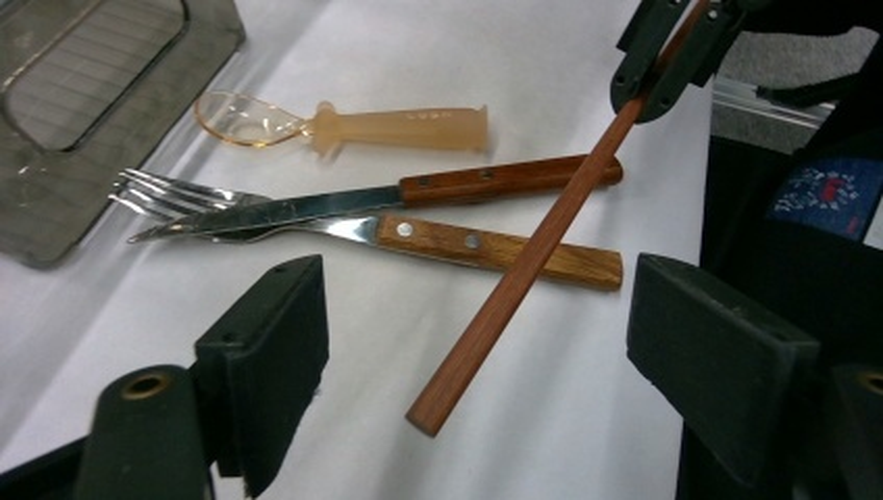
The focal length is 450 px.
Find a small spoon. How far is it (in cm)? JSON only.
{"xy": [240, 119], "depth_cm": 21.5}
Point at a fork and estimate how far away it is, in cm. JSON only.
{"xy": [157, 196], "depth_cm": 19.1}
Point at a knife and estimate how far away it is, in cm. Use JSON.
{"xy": [475, 184], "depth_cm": 18.9}
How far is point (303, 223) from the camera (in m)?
0.183
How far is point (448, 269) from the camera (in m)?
0.186
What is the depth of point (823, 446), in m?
0.061
